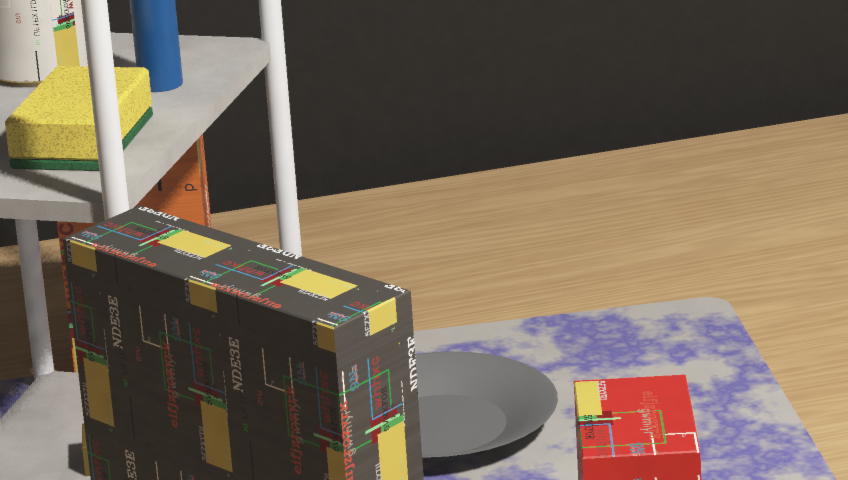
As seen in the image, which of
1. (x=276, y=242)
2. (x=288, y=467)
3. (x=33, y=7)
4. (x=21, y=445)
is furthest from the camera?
(x=276, y=242)

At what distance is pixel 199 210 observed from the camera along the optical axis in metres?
2.066

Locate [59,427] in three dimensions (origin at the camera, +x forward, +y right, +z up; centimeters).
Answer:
(201.6, -23.9, -12.3)

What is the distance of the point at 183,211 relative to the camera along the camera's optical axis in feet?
6.777

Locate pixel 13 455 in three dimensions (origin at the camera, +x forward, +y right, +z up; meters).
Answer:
(1.982, -0.265, -0.139)

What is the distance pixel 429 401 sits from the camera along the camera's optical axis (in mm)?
2036

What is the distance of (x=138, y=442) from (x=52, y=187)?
8.18 inches

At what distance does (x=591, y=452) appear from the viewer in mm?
1595

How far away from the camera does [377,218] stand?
2.347 meters

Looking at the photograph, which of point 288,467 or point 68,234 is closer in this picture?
point 288,467

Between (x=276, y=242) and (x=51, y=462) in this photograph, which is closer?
(x=51, y=462)

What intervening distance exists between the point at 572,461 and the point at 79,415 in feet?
1.090

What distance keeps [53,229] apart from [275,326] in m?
0.934

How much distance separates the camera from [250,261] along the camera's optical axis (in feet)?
5.036

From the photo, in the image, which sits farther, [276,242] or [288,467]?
[276,242]

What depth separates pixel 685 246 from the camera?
7.420 ft

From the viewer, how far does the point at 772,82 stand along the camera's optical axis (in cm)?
251.1

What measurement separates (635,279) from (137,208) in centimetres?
67.6

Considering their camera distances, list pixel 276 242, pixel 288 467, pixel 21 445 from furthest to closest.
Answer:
1. pixel 276 242
2. pixel 21 445
3. pixel 288 467

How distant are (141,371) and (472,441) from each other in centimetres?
44.9

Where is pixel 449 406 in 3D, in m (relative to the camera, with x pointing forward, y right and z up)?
(2.028, 0.017, -0.110)

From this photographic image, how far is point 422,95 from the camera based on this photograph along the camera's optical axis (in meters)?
2.433

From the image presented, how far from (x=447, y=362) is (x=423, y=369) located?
1.7 cm
